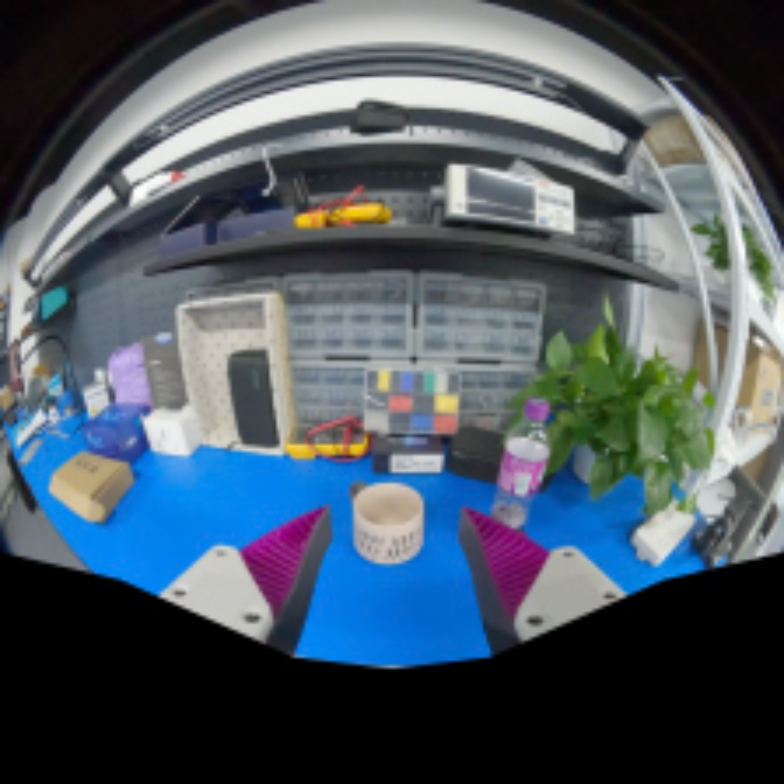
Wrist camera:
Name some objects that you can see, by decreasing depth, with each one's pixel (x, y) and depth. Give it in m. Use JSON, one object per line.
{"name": "beige pegboard box", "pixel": [208, 330], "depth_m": 0.621}
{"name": "black power bank", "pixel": [250, 386], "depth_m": 0.584}
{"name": "white box", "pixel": [169, 432], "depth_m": 0.576}
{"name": "beige mug", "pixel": [386, 516], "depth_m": 0.448}
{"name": "plastic water bottle", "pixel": [526, 449], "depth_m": 0.332}

